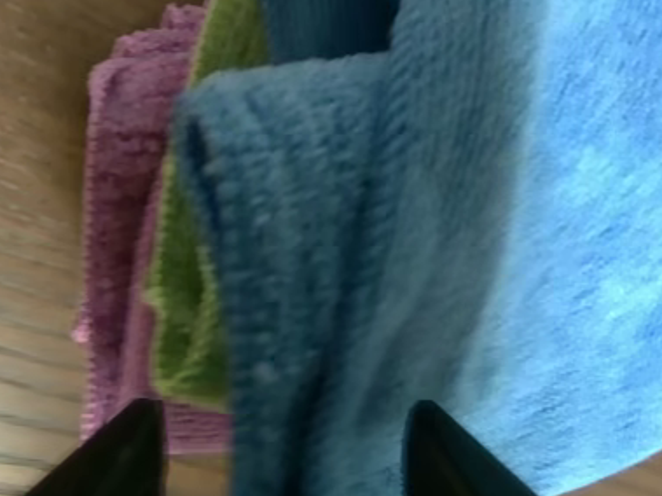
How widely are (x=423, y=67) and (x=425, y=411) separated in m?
0.054

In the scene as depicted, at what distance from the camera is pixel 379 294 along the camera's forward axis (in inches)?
3.43

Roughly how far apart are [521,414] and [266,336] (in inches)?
2.96

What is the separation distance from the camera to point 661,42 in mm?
128

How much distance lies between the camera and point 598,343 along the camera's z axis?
0.454 ft

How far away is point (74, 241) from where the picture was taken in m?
0.173

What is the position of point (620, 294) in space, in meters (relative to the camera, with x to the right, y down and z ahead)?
(0.066, 0.011, 0.138)

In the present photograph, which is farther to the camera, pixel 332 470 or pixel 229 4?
pixel 229 4

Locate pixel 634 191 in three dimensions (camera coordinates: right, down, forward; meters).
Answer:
(0.068, -0.013, 0.134)

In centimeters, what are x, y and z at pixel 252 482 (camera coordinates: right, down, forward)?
(-1.2, 3.5, 8.5)

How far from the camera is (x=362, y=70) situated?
9.2 cm

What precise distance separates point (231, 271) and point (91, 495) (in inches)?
1.31

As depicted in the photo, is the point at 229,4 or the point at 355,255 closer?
the point at 355,255

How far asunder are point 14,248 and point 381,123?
0.427 ft

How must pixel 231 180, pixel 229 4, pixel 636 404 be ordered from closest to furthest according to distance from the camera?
pixel 231 180 → pixel 229 4 → pixel 636 404

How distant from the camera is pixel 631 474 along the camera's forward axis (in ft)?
1.049

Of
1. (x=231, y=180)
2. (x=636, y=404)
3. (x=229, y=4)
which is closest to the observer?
(x=231, y=180)

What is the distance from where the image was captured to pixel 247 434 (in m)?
0.084

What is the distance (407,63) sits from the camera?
9.1cm

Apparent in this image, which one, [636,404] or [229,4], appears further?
[636,404]

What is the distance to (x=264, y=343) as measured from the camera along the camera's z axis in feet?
0.272

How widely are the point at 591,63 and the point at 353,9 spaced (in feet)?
0.161

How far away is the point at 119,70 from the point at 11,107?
57 millimetres
